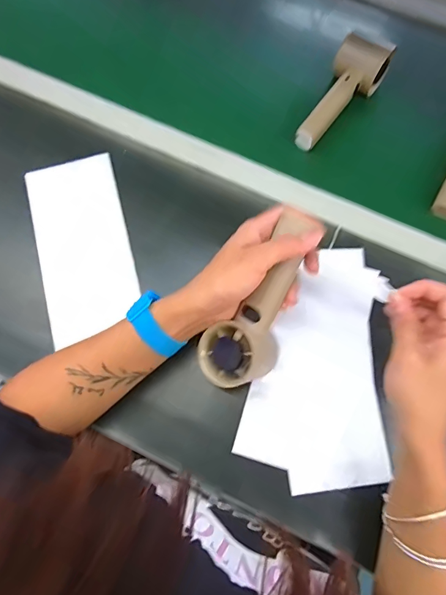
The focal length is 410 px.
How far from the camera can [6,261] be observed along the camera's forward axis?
55.6 centimetres

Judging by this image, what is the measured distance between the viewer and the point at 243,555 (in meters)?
0.28

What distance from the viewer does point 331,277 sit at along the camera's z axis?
44.0 centimetres

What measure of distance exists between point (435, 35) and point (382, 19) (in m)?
0.08

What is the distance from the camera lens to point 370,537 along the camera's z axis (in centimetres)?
37.4

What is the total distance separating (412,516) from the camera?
0.32 meters

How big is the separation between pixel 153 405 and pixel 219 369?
0.325 feet

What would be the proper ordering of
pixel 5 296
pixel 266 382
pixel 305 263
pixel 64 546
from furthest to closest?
pixel 5 296, pixel 266 382, pixel 305 263, pixel 64 546

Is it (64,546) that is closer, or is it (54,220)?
(64,546)

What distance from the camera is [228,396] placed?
1.390ft

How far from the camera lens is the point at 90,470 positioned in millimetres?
272

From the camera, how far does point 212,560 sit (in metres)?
0.26

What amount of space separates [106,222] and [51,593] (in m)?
0.34

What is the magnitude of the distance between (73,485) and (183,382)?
0.596 feet

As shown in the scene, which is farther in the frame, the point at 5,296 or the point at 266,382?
the point at 5,296

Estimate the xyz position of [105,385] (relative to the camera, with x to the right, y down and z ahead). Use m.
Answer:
(-0.104, 0.077, 0.361)

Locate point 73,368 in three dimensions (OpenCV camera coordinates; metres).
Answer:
(-0.127, 0.060, 0.349)

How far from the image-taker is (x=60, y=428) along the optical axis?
0.36m

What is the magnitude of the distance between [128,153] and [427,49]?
1.584ft

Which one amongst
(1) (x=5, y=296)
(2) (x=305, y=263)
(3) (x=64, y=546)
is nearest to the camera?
(3) (x=64, y=546)

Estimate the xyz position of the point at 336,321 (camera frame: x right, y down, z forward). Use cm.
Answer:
(12.1, 2.5, 43.1)

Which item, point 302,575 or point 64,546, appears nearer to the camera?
point 64,546

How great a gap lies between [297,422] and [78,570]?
25.1cm
